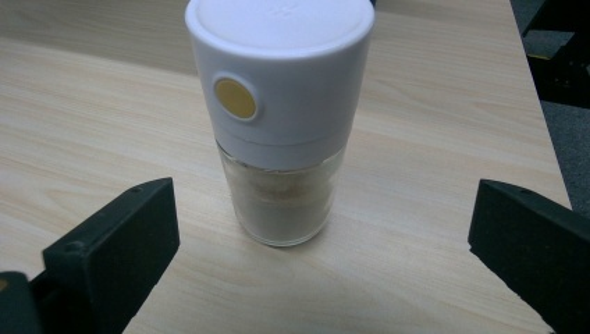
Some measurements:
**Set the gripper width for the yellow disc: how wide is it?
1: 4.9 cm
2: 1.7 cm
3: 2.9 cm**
2

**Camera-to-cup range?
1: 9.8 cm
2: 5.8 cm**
1

